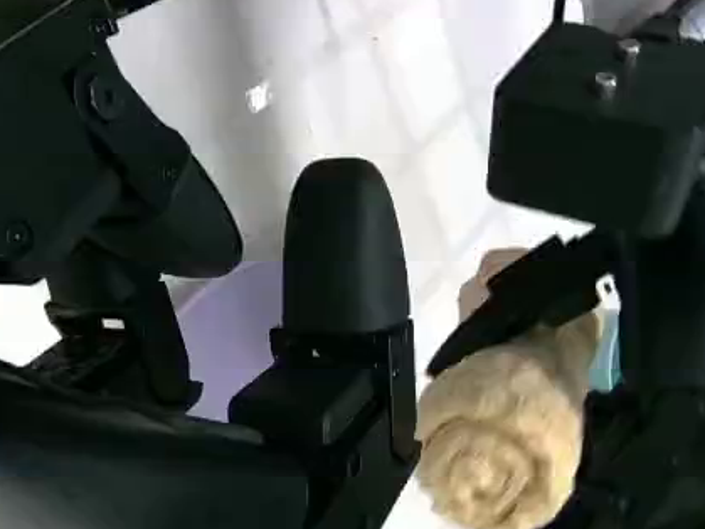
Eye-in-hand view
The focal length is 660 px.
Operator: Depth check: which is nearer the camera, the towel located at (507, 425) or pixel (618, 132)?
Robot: Pixel (618, 132).
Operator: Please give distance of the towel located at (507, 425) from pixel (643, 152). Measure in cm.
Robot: ~9.6 centimetres.
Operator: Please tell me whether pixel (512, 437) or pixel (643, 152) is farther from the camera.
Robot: Pixel (512, 437).
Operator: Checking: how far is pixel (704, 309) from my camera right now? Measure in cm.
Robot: ~24.7 centimetres.
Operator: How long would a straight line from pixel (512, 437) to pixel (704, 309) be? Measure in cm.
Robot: ~8.9 centimetres.
